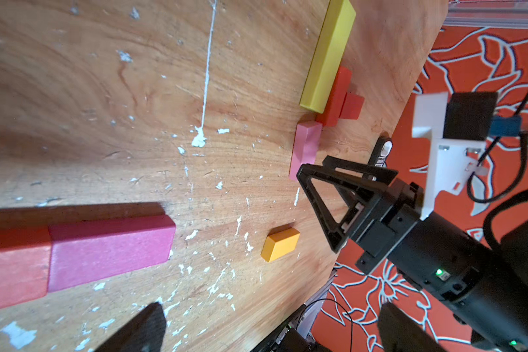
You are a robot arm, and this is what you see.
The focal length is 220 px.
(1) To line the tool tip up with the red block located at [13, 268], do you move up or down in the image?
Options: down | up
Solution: up
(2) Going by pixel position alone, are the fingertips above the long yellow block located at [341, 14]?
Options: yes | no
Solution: no
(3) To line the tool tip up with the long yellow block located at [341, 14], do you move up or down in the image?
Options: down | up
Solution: up
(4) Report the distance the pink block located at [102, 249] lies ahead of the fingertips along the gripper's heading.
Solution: 1.1 in.
